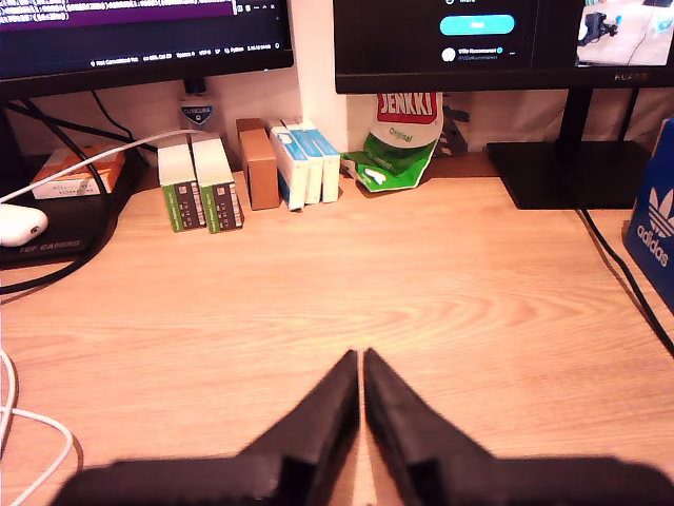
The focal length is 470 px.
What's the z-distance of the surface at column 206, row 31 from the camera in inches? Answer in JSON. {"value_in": 18.0}
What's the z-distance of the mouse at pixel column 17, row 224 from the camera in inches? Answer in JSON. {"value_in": 16.4}
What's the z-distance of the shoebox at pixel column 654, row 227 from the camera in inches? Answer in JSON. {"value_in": 14.5}
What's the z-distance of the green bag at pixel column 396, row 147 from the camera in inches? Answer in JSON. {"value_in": 22.5}
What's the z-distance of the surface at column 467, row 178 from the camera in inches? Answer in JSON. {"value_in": 21.8}
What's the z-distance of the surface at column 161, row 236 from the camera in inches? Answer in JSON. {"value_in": 17.9}
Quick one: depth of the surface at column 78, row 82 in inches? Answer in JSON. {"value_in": 16.6}
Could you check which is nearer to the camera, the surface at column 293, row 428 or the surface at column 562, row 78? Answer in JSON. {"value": "surface at column 293, row 428"}
